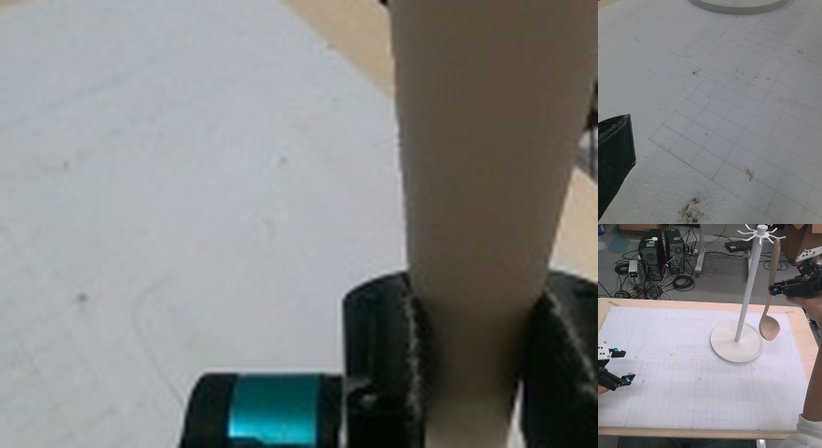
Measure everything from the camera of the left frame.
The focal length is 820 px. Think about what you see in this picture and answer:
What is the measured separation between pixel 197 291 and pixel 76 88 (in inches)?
8.48

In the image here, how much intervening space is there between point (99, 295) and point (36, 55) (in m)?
0.244

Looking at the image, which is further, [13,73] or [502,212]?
[13,73]

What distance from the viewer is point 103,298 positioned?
0.492 meters

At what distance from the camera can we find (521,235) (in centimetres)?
8.4

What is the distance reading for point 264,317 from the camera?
471mm

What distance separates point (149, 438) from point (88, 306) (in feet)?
0.323

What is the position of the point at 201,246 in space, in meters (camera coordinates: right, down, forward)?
(-0.058, 0.015, 0.512)

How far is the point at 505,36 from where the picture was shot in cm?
6.9

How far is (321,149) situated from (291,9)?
0.520ft

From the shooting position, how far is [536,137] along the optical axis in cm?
7.6

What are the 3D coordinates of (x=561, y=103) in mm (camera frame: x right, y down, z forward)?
(24, -11, 74)

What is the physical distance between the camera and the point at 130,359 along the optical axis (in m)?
0.462

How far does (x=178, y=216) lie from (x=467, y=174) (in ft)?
1.510

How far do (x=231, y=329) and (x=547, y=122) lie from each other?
404 mm

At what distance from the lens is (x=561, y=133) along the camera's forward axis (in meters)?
0.077

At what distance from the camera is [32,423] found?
44.1 centimetres

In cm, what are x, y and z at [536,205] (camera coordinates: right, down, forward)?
(2.4, -0.2, 8.2)

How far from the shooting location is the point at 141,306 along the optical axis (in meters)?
0.486
